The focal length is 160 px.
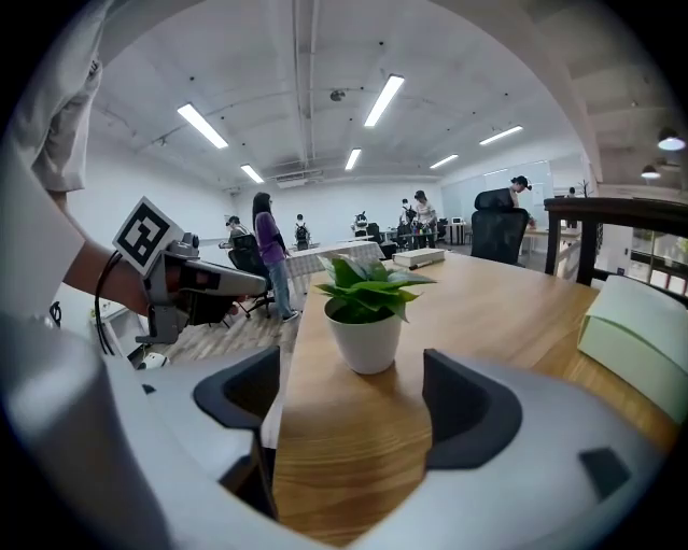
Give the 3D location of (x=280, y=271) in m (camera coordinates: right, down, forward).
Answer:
(-0.737, -0.036, 1.819)

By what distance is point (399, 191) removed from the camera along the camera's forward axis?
5389 millimetres

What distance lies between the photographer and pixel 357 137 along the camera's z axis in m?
3.675

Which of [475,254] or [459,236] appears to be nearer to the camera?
[475,254]

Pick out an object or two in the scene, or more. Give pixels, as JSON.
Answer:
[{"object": "plant", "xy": [366, 312]}]

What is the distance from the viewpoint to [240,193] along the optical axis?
474.5 centimetres

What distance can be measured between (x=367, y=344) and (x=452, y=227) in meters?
6.372

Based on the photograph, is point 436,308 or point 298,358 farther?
point 436,308

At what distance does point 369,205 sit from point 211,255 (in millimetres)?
5127

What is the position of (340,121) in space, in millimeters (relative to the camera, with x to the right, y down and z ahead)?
(-114, -3560, 2890)

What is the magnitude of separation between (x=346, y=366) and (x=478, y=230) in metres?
1.570

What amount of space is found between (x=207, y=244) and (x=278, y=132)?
10.406ft

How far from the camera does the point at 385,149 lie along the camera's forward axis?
14.582ft

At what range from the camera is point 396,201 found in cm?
550.1

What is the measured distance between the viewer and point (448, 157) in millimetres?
3627

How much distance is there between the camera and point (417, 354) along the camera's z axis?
217 millimetres

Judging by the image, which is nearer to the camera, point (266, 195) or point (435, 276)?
point (435, 276)

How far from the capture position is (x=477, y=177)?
3722 millimetres
